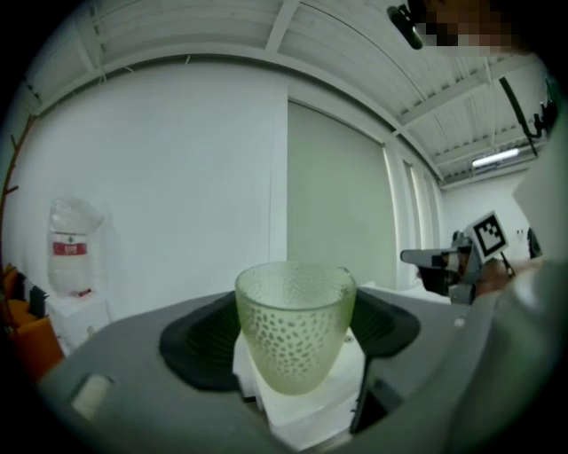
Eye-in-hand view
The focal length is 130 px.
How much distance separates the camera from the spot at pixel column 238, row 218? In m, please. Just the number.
0.703
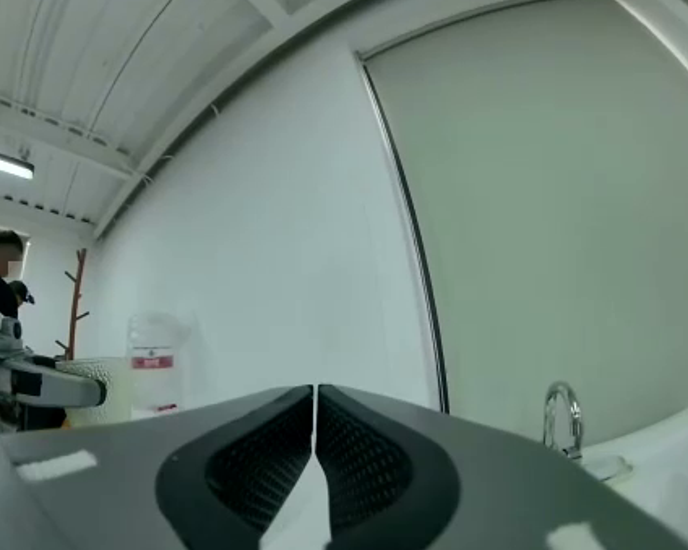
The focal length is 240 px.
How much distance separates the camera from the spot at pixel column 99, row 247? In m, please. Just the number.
2.857
